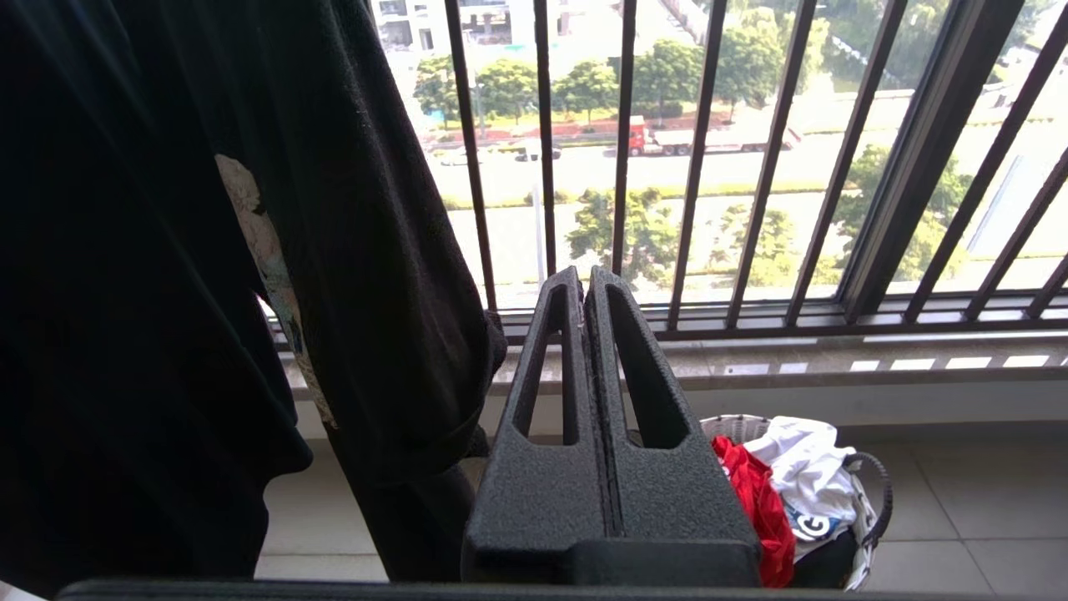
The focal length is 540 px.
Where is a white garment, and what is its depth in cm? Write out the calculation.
Pixel: (798, 452)
Endpoints: (785, 416), (837, 534)
Apparent span = sqrt((837 - 785)**2 + (534 - 416)**2) = 129 px
True span ~ 19.7 cm
Distance = focal length * true span / apparent span = 540 * 19.7 / 129 = 82.5 cm
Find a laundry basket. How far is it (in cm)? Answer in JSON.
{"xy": [743, 428], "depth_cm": 97.3}
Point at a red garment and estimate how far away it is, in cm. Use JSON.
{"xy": [751, 474], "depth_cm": 79.7}
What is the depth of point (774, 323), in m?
1.14
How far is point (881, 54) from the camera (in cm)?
80.1
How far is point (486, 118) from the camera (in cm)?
88.7
